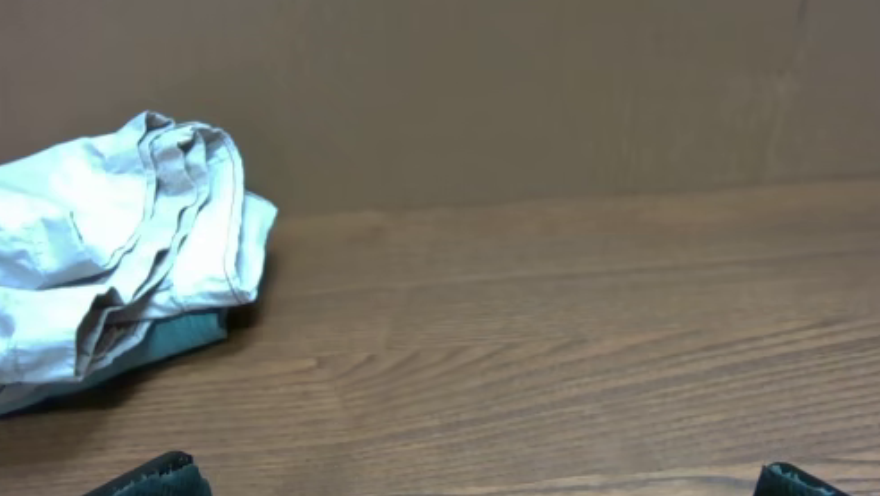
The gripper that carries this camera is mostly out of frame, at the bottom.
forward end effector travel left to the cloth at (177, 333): 26.2 cm
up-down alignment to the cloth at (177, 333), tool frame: 13.2 cm down
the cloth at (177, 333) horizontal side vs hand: left
